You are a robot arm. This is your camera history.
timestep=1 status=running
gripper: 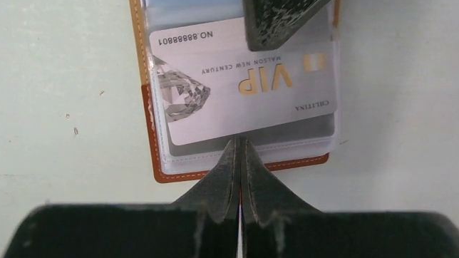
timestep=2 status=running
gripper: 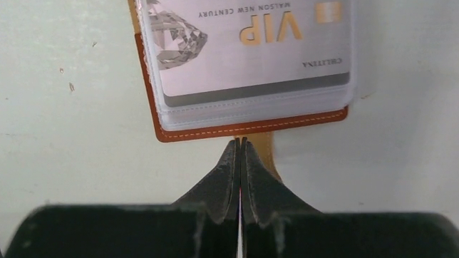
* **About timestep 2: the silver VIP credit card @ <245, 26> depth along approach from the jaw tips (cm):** 3
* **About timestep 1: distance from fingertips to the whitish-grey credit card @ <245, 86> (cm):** 3
